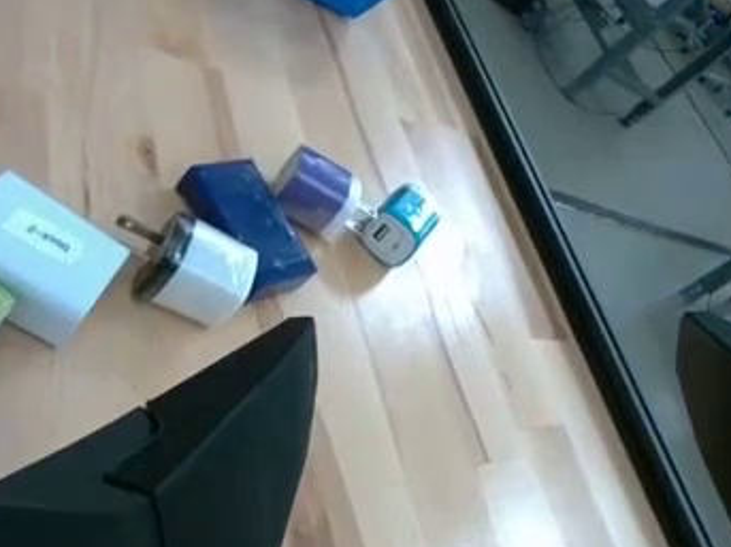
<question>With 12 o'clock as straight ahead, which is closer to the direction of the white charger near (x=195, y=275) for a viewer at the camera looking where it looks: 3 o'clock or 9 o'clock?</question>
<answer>9 o'clock</answer>
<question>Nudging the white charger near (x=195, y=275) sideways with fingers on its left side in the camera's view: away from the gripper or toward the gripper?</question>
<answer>Toward the gripper</answer>
